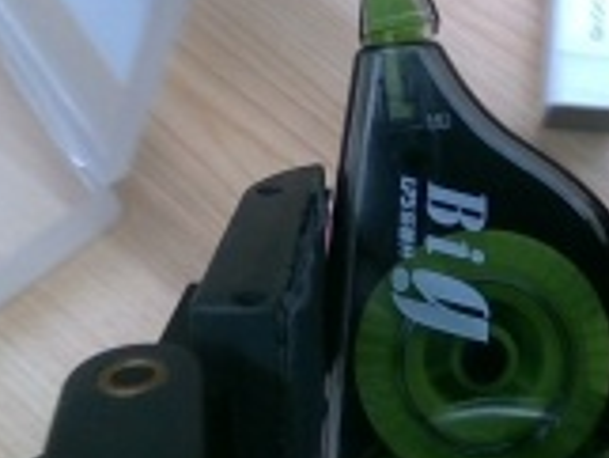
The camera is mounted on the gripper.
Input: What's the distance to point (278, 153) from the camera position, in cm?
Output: approx. 19.5 centimetres
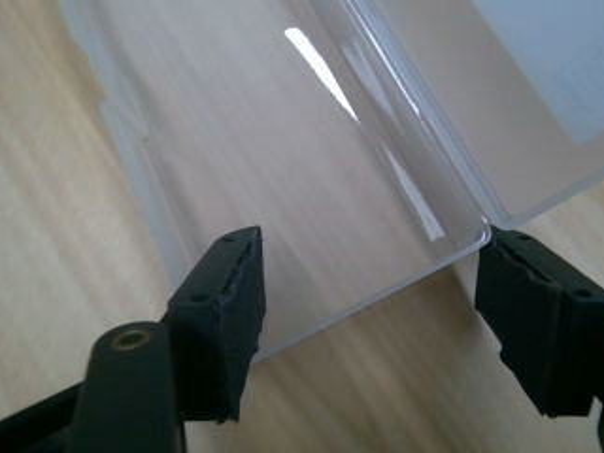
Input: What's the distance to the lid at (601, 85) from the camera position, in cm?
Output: approx. 12.3 centimetres
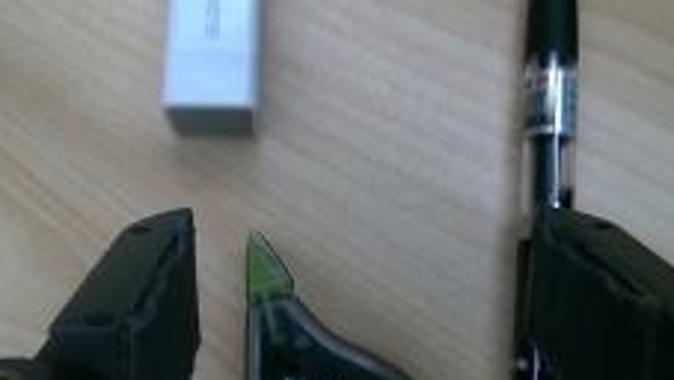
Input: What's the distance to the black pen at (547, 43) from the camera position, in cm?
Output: approx. 15.4 centimetres
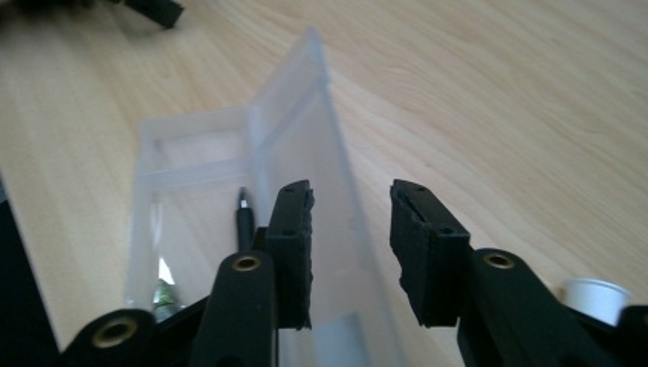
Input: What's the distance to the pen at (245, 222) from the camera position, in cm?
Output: approx. 19.3 centimetres
